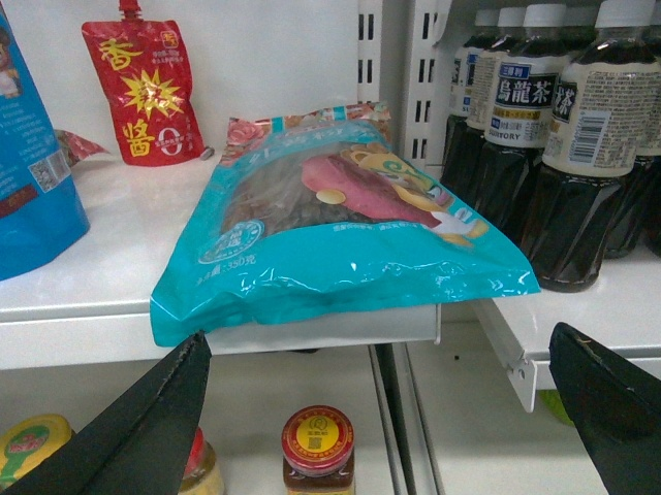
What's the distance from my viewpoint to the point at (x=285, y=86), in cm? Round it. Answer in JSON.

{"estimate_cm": 51}

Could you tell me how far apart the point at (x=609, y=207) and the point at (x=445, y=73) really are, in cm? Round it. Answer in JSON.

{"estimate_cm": 29}

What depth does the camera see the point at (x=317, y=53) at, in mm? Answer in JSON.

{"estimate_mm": 495}

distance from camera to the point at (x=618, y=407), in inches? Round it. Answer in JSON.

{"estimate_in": 3}

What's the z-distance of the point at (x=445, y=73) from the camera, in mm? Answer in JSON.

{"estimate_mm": 515}

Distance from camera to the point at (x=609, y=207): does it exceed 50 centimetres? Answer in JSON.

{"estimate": false}

